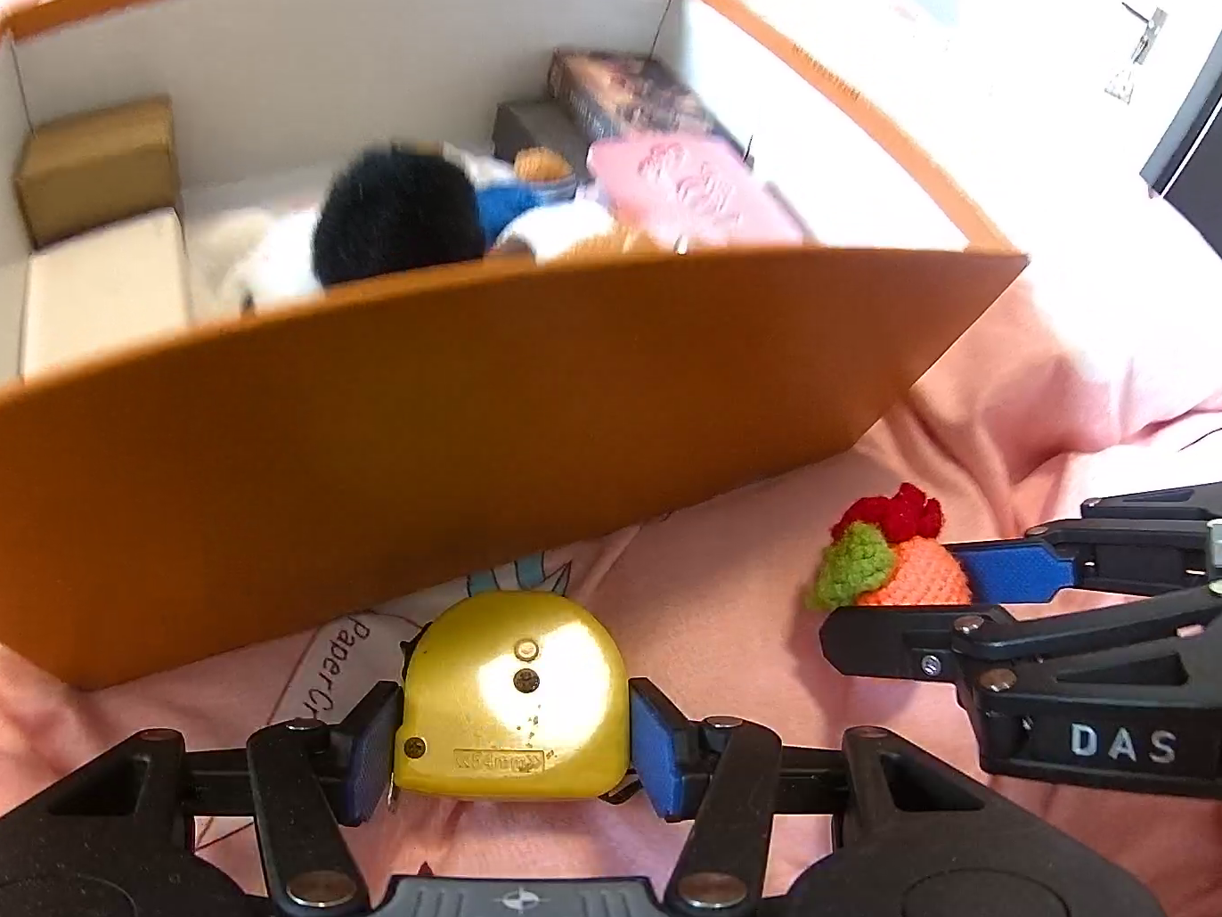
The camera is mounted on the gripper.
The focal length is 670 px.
How wide does the yellow tape measure at x=512, y=698 measure in centimetres? Digits only.
4.9
The orange box at x=357, y=469 vs the yellow tape measure at x=512, y=698, which is nearer the lens?
orange box
how far between the printed paper at x=338, y=653 and the fruit at x=908, y=579
Use centimetres. Digits only.
15.8
depth of the cream block at x=105, y=287
Use centimetres. Digits only.
18.3
